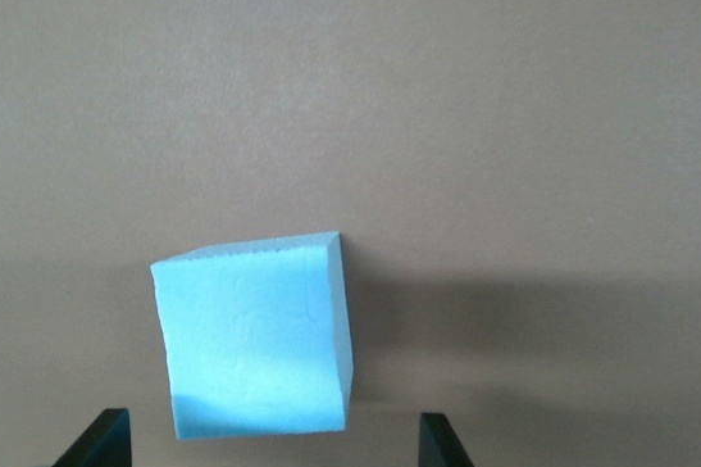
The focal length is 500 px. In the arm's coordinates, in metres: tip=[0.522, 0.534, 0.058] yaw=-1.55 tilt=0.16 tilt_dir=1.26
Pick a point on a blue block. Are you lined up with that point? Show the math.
Blue block: at (253, 313)
Going straight down, the gripper lands at: (279, 422)
Offset right in the image: about -0.008 m
Offset up in the image: about 0.037 m
Image right, in the arm's axes = (cos(yaw), sin(yaw)) = (cos(-1.55), sin(-1.55)) = (0.021, -1.000)
Image up, in the arm's axes = (-sin(yaw), cos(yaw)) = (1.000, 0.021)
Move = offset right * image right + offset up * image up = -0.008 * (0.021, -1.000) + 0.037 * (1.000, 0.021) = (0.037, 0.009) m
Target = tip + move = (0.522, 0.534) + (0.037, 0.009) = (0.559, 0.543) m
Length of the move = sqrt(0.037^2 + 0.009^2) = 0.038 m
Lined up (within 0.02 m)? 0.038 >= 0.02, so no
